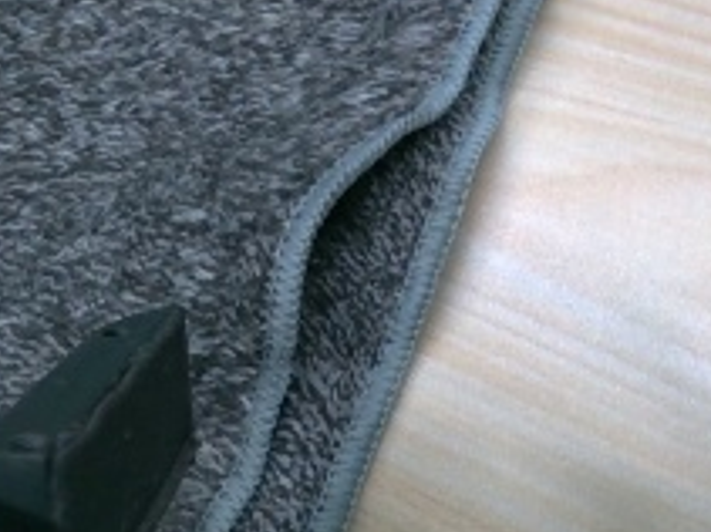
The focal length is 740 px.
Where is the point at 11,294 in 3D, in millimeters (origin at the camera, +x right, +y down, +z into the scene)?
(-65, 6, 141)

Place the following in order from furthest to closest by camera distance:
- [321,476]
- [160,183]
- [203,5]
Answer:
[203,5], [160,183], [321,476]

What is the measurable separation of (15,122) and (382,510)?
111 mm

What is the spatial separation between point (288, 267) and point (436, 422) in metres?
0.038

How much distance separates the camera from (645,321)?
0.131m

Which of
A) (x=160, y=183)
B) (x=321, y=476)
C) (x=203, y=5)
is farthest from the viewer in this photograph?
(x=203, y=5)

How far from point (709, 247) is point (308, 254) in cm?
7.5

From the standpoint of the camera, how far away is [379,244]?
0.134 metres

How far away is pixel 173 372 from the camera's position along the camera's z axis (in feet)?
0.280

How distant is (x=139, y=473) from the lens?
3.03 inches

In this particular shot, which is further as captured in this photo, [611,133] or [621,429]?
[611,133]

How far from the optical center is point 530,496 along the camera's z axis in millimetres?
120

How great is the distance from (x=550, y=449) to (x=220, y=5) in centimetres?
11.8

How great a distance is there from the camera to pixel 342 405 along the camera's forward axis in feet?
0.414

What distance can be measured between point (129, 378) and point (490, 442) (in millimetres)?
71

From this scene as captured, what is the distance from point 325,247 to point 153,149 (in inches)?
1.73

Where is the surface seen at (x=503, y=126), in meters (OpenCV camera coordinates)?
(0.032, -0.029, 0.155)

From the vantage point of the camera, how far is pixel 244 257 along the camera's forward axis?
134 mm

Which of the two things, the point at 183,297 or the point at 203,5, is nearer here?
the point at 183,297

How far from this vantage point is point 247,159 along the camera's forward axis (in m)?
0.144

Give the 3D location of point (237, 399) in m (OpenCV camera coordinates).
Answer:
(-0.020, 0.023, 0.126)

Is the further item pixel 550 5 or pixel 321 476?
pixel 550 5

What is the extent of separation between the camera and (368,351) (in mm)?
130
